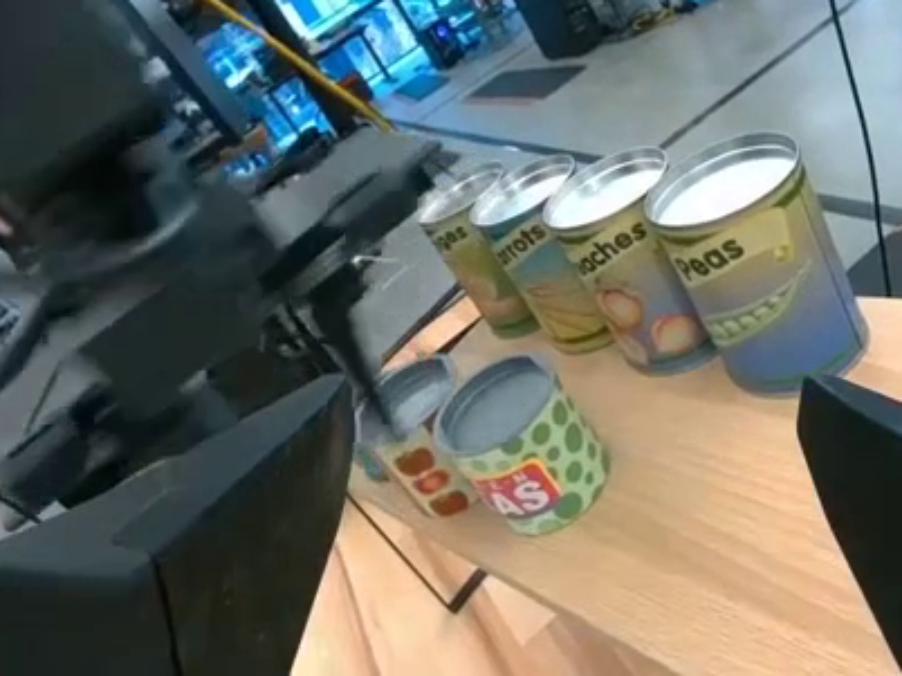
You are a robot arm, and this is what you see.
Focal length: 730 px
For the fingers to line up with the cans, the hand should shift 0.083 m right.
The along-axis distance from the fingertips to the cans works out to 0.180 m.
